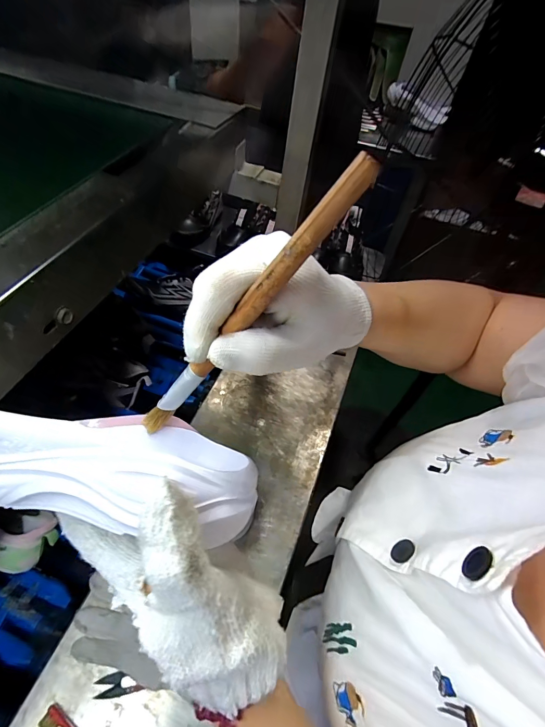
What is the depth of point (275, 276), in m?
0.175
